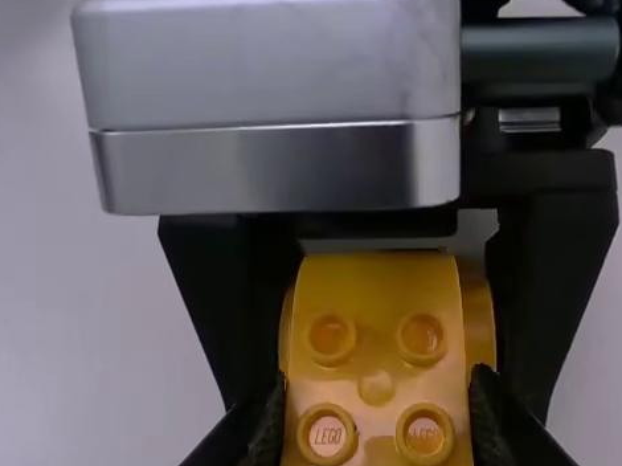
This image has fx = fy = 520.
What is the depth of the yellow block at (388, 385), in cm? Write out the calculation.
True span ≈ 3.1 cm
Edge pixels: (287, 385), (466, 385)
Span in pixels = 466 − 287 = 179 px
Depth = focal length × true span / span in pixels = 520 × 3.1 / 179 = 9.0 cm
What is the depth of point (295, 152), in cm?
5.4
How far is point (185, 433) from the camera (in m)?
0.152
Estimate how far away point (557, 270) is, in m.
0.107
